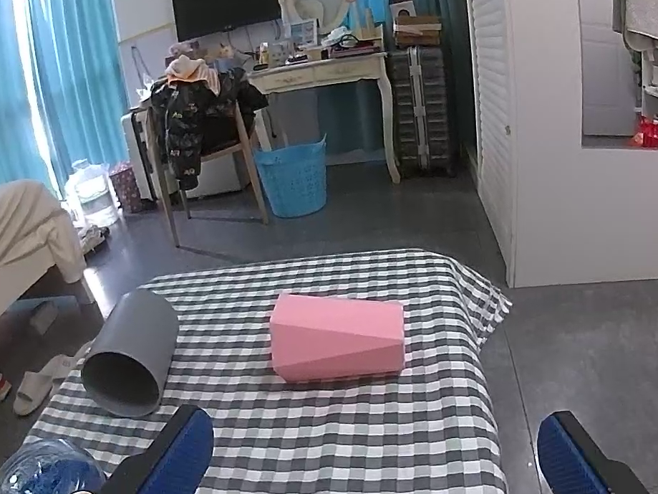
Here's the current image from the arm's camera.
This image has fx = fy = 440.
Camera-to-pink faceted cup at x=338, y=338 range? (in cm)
I'd say 31.6 cm.
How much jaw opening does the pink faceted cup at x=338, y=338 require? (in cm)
roughly 6.3 cm
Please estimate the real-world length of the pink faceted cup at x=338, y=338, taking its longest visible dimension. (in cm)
It's 9.8 cm long.
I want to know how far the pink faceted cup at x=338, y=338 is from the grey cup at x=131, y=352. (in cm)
Approximately 16.2 cm.
